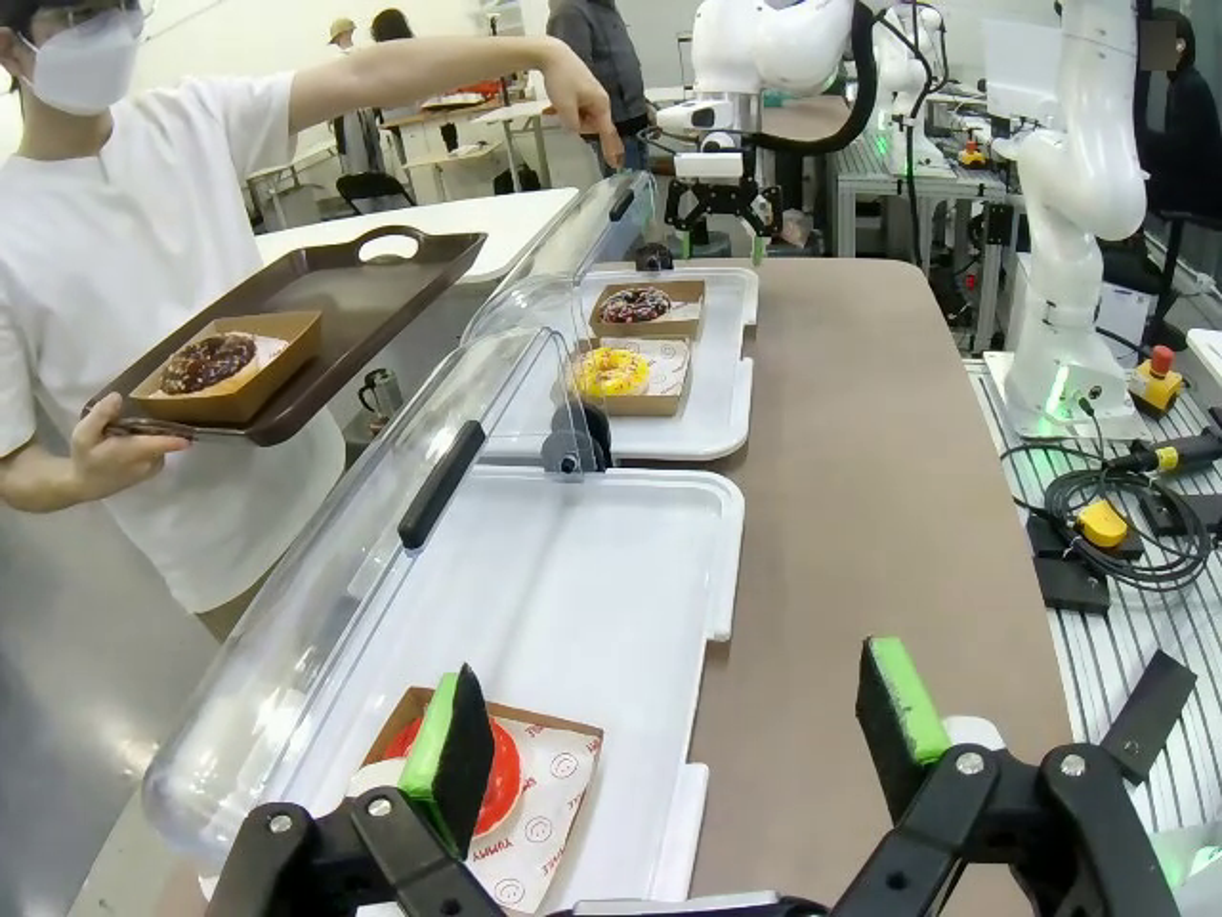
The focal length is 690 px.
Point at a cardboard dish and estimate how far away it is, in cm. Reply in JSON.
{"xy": [680, 323], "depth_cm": 83.6}
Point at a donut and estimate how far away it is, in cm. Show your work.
Position in the image: (642, 304)
Edge pixels: (603, 307), (670, 302)
Apparent size = √((670 - 603)² + (307 - 302)²) = 67 px
Physical size ≈ 8.6 cm
Depth = focal length · physical size / apparent size = 690 · 8.6 / 67 = 88.6 cm
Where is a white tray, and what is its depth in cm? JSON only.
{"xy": [583, 597], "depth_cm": 53.1}
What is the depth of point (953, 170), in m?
1.984
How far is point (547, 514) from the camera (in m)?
0.610
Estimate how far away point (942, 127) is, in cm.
255.0
